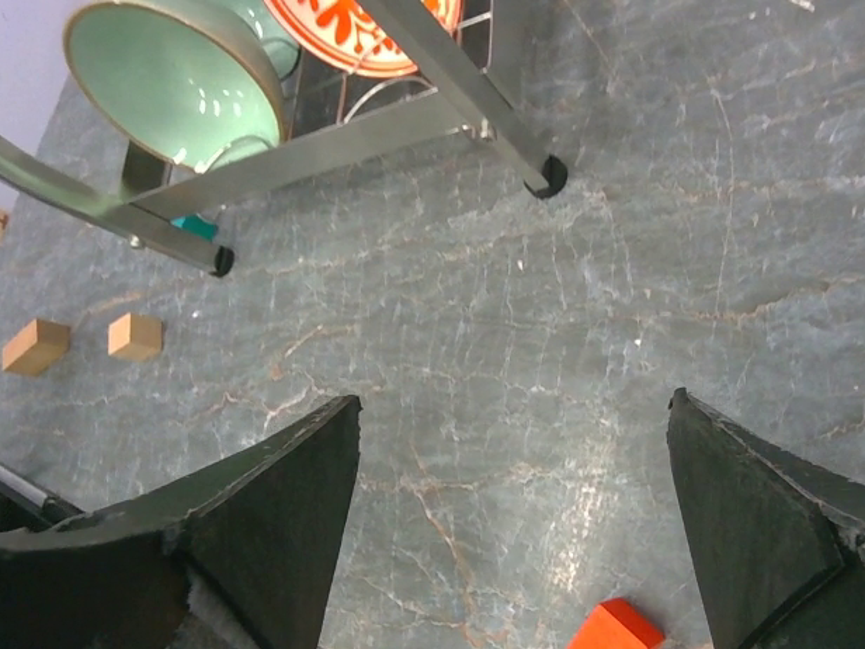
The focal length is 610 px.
> Tell me if the orange bowl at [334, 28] is further right than the fingers.
1. Yes
2. No
2.
> how far forward must the claw go to be level with the orange bowl
1. 513 millimeters
2. 282 millimeters
3. 1692 millimeters
4. 931 millimeters
2.
